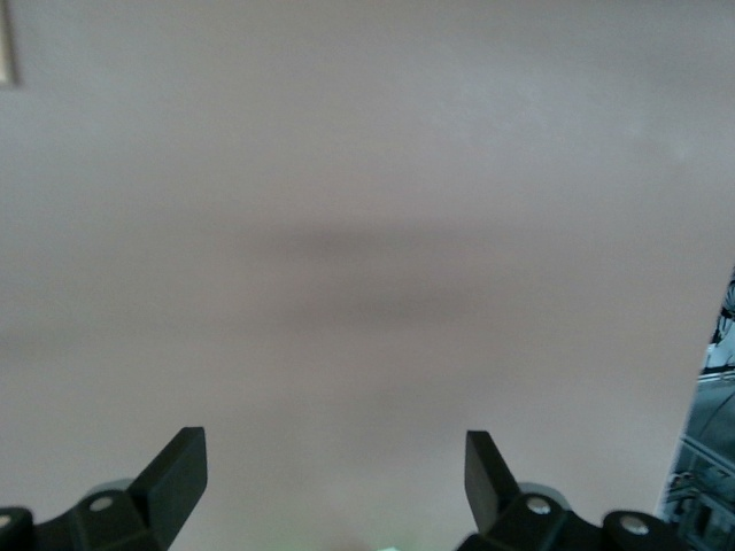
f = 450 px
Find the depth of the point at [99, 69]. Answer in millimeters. It's roughly 399 millimeters from the lens.
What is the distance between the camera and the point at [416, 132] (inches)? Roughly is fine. I'd say 20 inches.
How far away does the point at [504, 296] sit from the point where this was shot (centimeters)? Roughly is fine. 61 centimeters.
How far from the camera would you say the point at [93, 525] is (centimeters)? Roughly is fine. The point at [93, 525] sits about 10 centimeters away.
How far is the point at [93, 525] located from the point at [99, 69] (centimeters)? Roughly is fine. Best guess: 43 centimeters.
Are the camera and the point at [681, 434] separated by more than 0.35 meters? Yes
